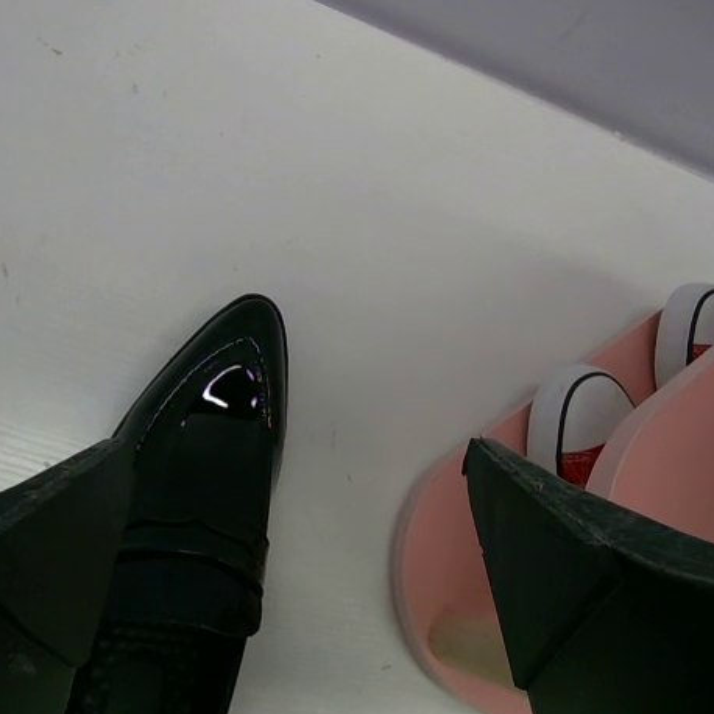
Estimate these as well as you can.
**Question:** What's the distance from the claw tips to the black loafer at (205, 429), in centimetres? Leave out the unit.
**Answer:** 16.3

